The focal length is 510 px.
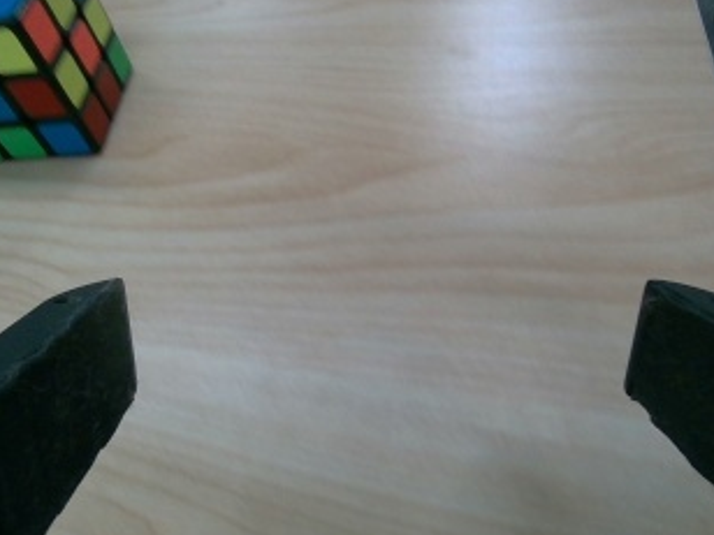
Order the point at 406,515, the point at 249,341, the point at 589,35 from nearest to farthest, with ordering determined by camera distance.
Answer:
the point at 406,515, the point at 249,341, the point at 589,35

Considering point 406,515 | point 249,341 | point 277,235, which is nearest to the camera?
point 406,515

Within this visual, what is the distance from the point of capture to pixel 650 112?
0.184 meters

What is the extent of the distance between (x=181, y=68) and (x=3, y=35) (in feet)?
0.260

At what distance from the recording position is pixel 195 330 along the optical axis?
0.149 metres

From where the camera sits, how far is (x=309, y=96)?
0.204 meters

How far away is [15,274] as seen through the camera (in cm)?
16.5

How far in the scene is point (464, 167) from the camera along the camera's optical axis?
0.176 metres

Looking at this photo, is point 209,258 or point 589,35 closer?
point 209,258

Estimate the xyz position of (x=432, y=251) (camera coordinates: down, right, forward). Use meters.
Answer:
(-0.005, 0.023, 0.159)

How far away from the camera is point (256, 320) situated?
15.0 centimetres

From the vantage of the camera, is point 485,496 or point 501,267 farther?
point 501,267

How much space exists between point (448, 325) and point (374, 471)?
0.147 feet

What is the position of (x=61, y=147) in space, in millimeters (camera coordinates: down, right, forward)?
(-47, -115, 190)

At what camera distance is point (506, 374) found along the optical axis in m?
0.136

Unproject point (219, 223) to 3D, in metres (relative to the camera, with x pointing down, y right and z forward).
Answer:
(-0.015, -0.047, 0.171)

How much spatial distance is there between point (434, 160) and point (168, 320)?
10.4 cm

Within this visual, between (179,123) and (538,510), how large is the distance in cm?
18.1

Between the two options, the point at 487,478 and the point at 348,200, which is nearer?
the point at 487,478

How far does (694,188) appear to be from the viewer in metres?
0.164

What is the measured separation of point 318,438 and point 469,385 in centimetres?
4.2

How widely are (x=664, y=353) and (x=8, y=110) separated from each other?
0.210 meters

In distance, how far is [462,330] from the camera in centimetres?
14.3
